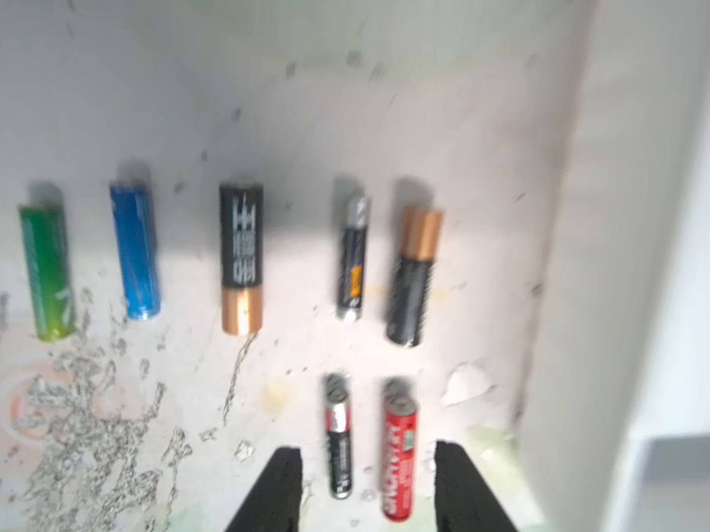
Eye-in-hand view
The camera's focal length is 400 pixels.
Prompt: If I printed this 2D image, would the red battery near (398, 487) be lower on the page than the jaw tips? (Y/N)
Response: Y.

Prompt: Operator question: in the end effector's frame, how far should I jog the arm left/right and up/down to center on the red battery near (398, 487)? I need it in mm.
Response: The gripper should go 12 mm right and 71 mm down.

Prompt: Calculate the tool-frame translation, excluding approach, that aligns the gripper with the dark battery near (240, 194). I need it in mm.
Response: You'd move 40 mm left and 40 mm up.

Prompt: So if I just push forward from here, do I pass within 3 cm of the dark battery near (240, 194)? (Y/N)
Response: N.

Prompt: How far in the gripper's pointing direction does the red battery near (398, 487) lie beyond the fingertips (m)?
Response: The red battery near (398, 487) is 0.035 m ahead.

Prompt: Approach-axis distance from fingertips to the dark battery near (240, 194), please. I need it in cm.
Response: Approximately 5.1 cm.

